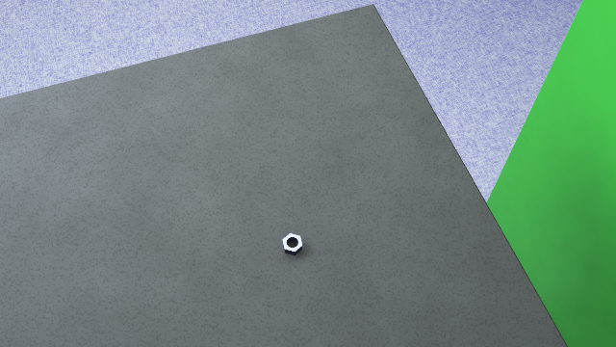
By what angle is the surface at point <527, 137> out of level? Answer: ~90 degrees.
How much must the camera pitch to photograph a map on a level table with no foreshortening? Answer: ~32 degrees.
